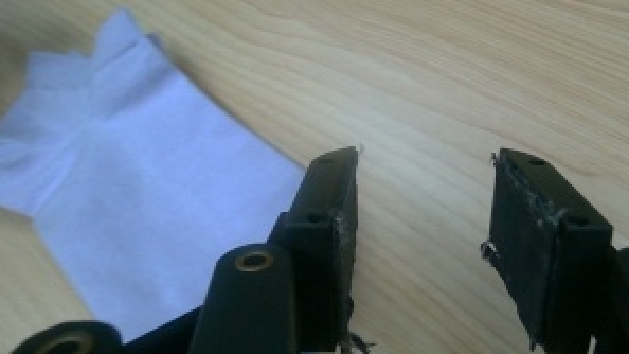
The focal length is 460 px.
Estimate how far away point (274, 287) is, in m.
0.065
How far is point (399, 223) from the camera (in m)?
0.172
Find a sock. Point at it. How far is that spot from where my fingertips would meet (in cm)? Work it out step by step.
Where the fingertips would meet: pixel (416, 194), depth ≈ 11.2 cm
Sock: pixel (149, 185), depth ≈ 18.8 cm
Ahead = object depth - fingertip depth = 18.8 - 11.2 = 7.6 cm
Right of the fingertips ≈ -10.4 cm
Down from the fingertips ≈ 0.1 cm
Total distance = sqrt(ahead^2 + right^2 + down^2) = sqrt(7.6^2 + (-10.4)^2 + 0.1^2) = 12.9 cm
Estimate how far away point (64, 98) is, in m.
0.213
